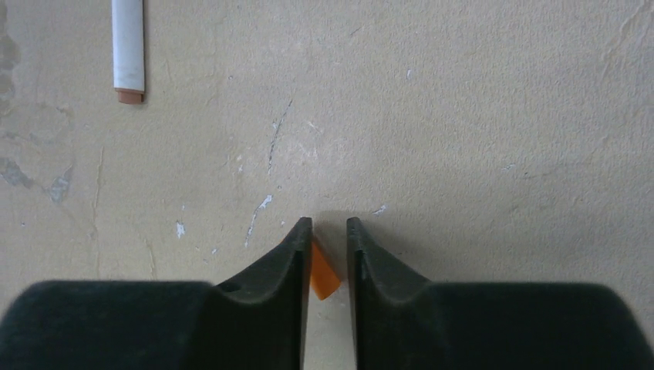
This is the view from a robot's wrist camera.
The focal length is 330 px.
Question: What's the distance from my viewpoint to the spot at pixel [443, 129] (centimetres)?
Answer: 13.7cm, roughly.

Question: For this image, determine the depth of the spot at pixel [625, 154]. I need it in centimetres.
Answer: It's roughly 12.1cm from the lens.

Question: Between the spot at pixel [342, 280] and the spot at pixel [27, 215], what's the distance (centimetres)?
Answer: Approximately 20.5cm.

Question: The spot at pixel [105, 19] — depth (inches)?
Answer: 6.8in or so.

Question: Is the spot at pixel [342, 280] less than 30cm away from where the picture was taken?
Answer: Yep.

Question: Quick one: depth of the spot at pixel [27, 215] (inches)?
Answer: Close to 8.1in.

